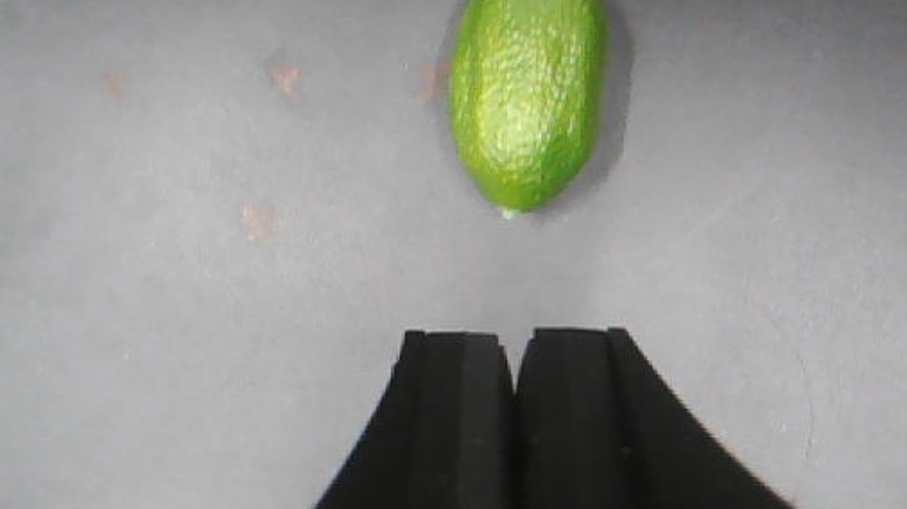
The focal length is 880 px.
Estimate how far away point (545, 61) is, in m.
0.265
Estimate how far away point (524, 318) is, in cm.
30.5
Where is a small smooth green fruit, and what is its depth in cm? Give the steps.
Position in the image: (526, 76)
Edges: (450, 76), (601, 93)
Size in the image = sqrt((601 - 450)**2 + (93 - 76)**2) = 152 px
True size ~ 4.8 cm
Distance = focal length * true size / size in the image = 880 * 4.8 / 152 = 27.8 cm
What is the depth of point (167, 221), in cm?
31.5
